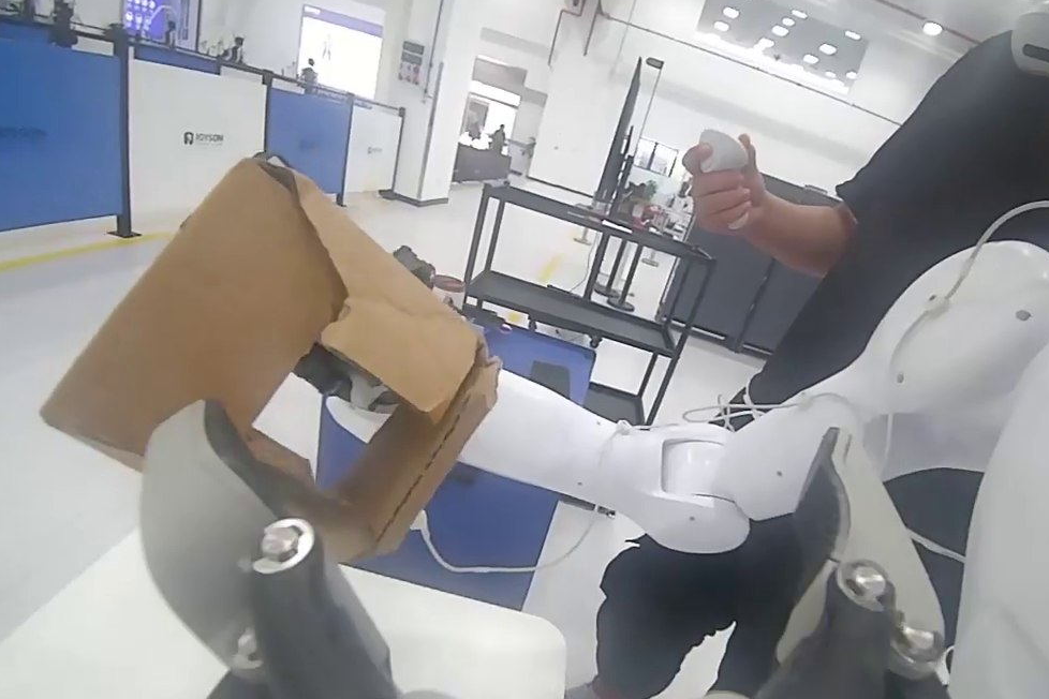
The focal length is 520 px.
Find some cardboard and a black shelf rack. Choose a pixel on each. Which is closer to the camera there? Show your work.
Cardboard: pixel (267, 271), depth ≈ 12.9 cm
Black shelf rack: pixel (538, 302), depth ≈ 186.9 cm
Comparison: 12.9 < 186.9
Answer: cardboard
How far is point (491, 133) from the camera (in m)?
6.73
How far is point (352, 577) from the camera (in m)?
0.69
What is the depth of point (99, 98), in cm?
267.7
